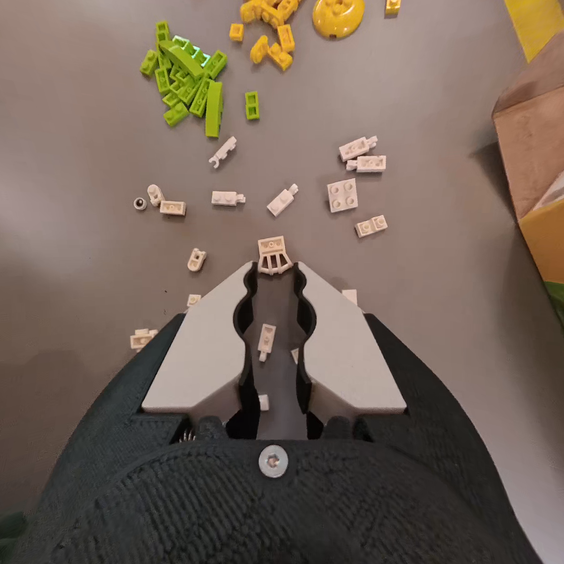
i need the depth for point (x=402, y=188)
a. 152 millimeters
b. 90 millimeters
a.

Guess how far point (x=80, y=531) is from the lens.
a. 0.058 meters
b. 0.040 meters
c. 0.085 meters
b.

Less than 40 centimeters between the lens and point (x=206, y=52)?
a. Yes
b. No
a.

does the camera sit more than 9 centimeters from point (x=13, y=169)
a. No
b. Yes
b.

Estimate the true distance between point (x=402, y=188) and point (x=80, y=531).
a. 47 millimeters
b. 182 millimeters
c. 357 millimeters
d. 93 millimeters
b.

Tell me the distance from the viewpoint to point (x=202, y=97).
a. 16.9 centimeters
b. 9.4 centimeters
a.

